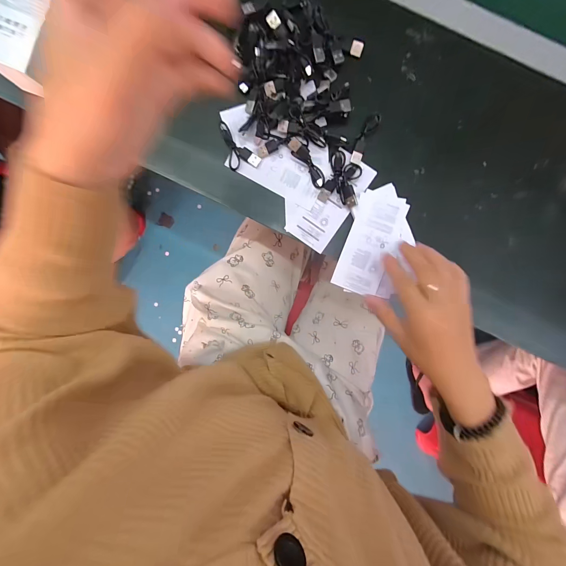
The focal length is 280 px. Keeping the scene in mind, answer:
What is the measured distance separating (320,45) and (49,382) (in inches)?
16.75

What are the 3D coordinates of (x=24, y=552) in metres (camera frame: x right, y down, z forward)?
(-0.112, 0.118, 0.121)

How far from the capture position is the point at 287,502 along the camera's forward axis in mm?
203

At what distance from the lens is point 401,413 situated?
2.443ft

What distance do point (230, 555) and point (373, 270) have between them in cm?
27.8

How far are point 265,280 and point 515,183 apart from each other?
1.183 feet

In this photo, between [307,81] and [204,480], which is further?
[307,81]

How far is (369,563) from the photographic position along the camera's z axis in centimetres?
19.3

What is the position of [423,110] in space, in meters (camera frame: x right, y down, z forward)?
(0.169, -0.208, 0.335)

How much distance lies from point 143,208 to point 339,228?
39.04 inches

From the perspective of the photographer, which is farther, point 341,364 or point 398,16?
point 341,364

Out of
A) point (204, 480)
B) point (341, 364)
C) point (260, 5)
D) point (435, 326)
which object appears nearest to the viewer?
point (204, 480)

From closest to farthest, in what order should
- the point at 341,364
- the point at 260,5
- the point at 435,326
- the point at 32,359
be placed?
the point at 32,359, the point at 435,326, the point at 260,5, the point at 341,364

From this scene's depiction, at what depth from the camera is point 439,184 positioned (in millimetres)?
333

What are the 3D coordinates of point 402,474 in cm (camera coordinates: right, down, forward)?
(30.1, 47.8, 69.3)

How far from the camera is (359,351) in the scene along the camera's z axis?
46.6 centimetres

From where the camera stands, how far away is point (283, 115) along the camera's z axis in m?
0.325

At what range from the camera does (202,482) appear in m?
0.183

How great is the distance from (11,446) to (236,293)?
320 mm

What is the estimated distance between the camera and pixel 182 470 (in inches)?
7.28

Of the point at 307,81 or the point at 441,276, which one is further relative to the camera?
the point at 307,81

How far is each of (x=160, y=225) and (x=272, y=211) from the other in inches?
34.32

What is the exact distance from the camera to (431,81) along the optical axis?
0.329 meters
